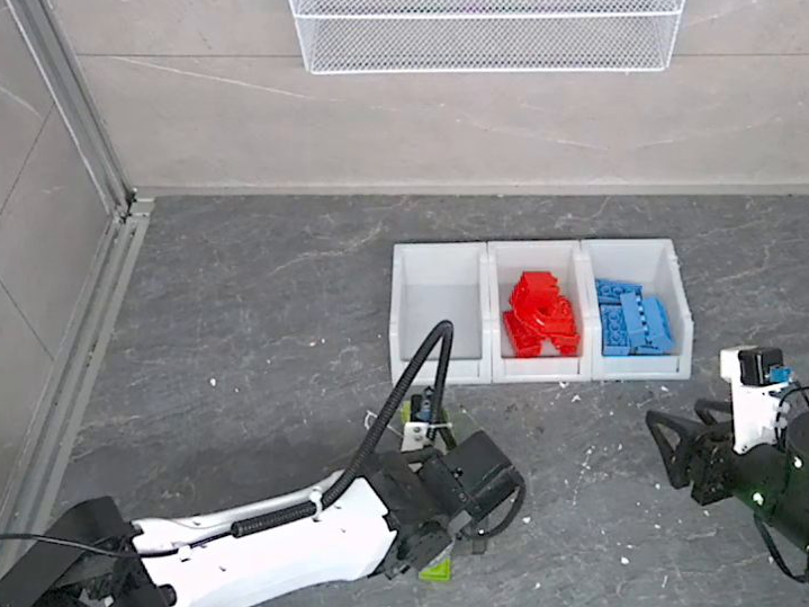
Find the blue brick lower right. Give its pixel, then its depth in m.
(636, 323), 1.013 m
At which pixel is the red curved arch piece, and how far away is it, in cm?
(538, 313), 101.2 cm
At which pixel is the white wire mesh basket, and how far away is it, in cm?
(359, 5), 90.3 cm
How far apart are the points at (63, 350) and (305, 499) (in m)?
0.72
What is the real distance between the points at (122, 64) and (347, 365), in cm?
50.3
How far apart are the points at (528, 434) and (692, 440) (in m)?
0.28
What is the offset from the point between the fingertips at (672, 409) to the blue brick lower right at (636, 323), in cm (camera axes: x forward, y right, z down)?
18.3, 0.0, -7.3
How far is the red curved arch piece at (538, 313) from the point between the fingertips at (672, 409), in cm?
23.5
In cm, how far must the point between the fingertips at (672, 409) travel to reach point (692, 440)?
9.9
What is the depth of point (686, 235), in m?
1.19
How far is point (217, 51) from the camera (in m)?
1.08
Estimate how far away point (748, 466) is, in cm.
72.1
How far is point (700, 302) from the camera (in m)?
1.11
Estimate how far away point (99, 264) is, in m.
1.22
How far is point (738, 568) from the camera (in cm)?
87.7
